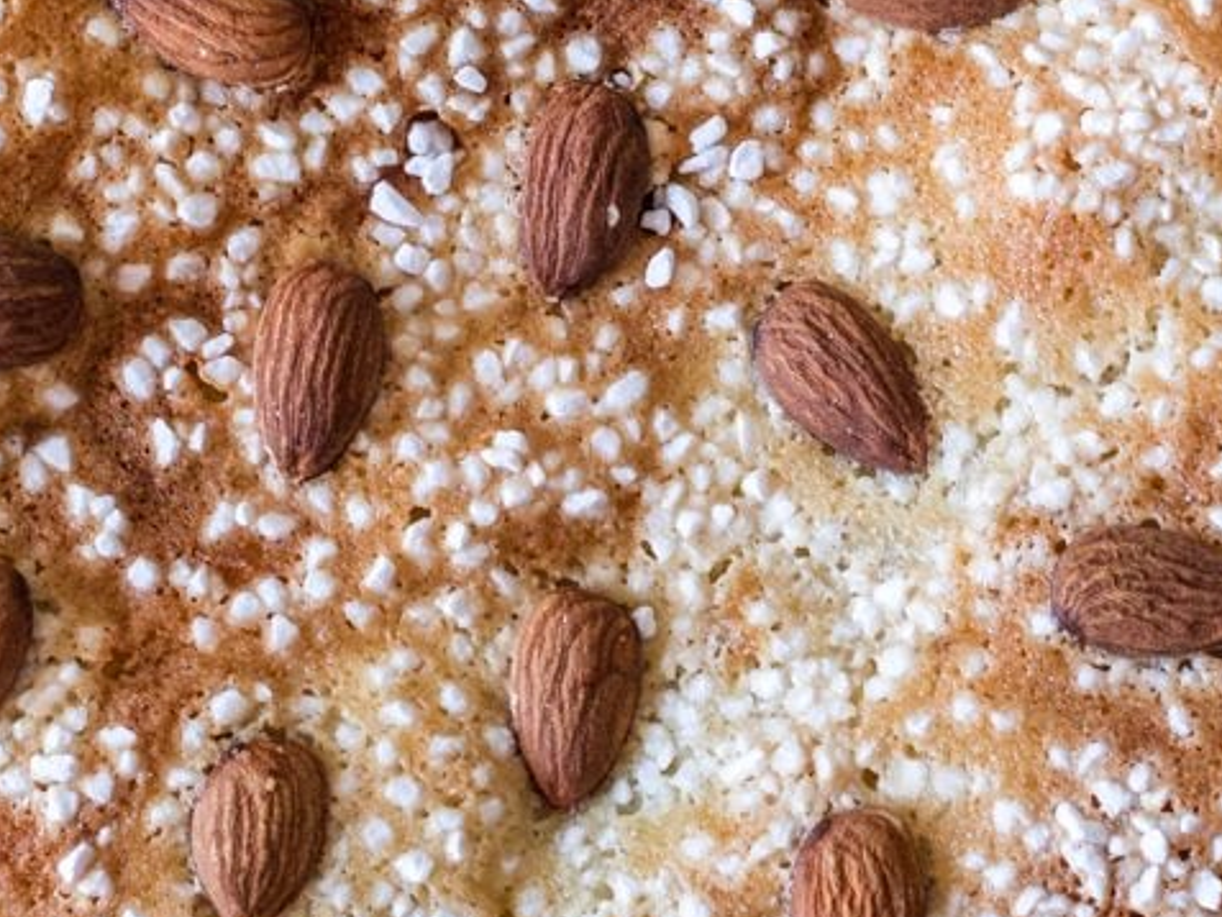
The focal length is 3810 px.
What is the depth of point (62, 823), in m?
0.393
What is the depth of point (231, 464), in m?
0.399
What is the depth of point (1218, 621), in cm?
39.3
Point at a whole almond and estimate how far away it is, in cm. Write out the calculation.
Location: (575, 692)
Edges: (564, 810), (582, 590)
Size in the image = √((582 - 564)² + (810 - 590)²) = 221 px
True size ≈ 2.3 cm
Distance = focal length · true size / size in the image = 3810 · 2.3 / 221 = 39.7 cm
